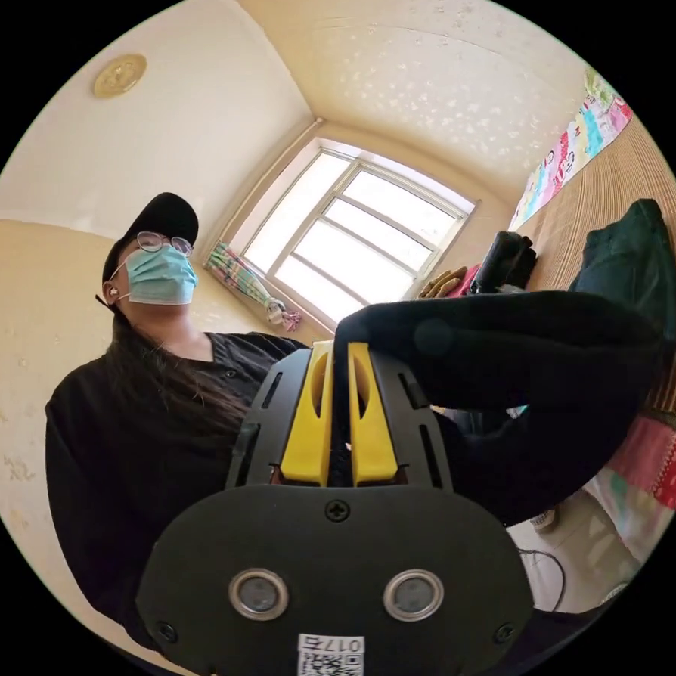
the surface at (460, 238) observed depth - 152.0 centimetres
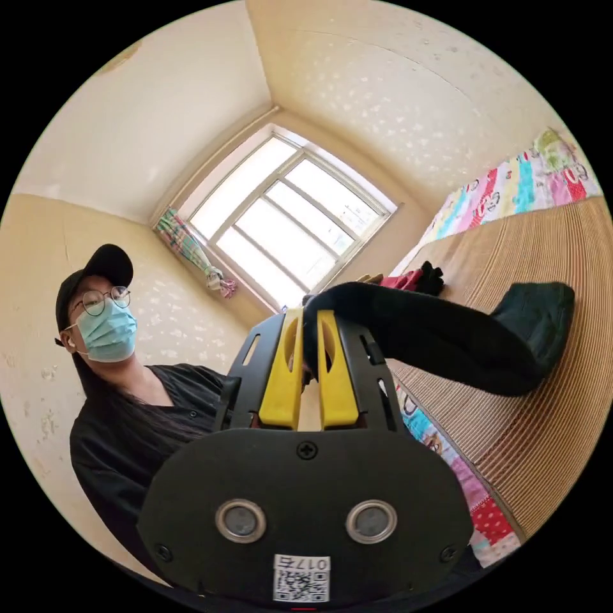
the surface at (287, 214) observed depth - 182.8 centimetres
